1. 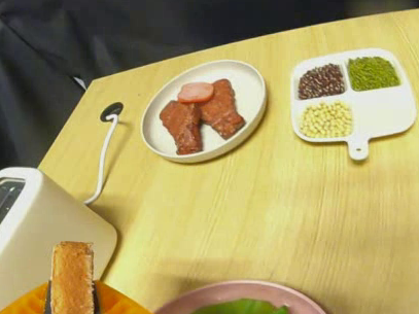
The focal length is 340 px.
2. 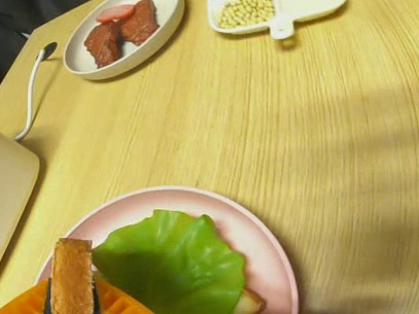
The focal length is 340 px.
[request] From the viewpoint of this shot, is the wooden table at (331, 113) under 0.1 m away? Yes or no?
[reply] no
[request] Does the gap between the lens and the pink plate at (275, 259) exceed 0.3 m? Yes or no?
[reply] no
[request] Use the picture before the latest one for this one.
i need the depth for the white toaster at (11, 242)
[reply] 0.265 m
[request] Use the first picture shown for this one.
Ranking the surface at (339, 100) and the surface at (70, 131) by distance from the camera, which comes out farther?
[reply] the surface at (70, 131)
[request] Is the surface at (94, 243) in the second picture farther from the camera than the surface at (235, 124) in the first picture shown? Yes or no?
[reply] no
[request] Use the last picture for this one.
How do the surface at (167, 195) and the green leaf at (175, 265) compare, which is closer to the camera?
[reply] the green leaf at (175, 265)
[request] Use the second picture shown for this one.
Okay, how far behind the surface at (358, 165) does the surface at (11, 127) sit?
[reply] 0.251 m
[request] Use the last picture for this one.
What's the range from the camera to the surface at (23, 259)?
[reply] 0.294 m
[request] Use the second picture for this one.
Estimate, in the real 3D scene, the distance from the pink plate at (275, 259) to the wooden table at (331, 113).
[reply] 0.130 m
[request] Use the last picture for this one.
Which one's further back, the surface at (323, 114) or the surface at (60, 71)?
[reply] the surface at (60, 71)
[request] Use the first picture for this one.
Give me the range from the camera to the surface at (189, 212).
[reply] 0.411 m
